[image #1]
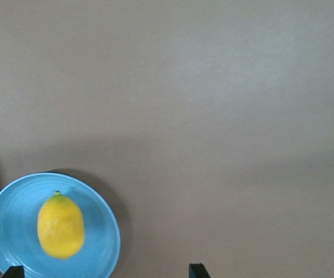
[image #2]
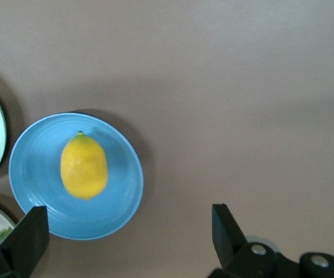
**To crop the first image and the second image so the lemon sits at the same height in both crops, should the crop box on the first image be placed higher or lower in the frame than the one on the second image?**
Lower

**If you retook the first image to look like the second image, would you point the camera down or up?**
Down

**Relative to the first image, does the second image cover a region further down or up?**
Down

